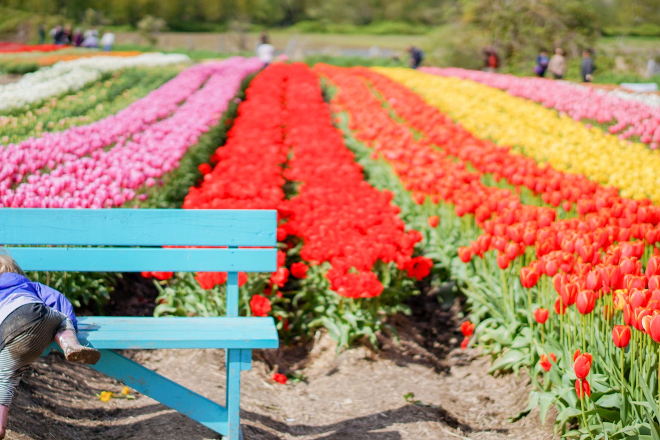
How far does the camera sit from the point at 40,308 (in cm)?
298

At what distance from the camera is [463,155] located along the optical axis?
22.5ft

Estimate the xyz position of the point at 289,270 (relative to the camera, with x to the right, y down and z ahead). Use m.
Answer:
(-0.30, 0.37, 5.81)

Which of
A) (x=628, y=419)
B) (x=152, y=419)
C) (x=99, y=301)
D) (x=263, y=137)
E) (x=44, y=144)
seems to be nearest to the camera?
(x=628, y=419)

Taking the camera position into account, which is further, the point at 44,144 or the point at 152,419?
the point at 44,144

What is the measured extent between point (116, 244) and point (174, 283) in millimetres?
1432

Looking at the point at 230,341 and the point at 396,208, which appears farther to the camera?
the point at 396,208

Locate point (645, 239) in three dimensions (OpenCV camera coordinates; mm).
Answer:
(1493, 91, 3853)

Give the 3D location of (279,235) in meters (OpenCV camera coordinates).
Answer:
(-0.34, 0.10, 5.24)

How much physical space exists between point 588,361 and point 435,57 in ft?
86.7

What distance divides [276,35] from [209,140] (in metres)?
45.8

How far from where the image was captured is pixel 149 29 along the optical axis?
41657 millimetres

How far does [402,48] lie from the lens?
44148 mm

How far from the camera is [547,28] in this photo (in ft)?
85.0

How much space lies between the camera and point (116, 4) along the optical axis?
36.0 metres

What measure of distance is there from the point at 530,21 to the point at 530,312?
956 inches

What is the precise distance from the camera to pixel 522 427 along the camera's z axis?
3.77 metres

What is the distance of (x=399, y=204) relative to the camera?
7.28 m

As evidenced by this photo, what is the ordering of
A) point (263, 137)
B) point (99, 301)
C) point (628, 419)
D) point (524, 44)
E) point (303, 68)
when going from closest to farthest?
point (628, 419), point (99, 301), point (263, 137), point (303, 68), point (524, 44)

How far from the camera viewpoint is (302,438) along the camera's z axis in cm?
372

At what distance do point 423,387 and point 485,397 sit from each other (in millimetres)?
340

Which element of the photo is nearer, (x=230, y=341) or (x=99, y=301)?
(x=230, y=341)

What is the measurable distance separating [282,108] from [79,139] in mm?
6788
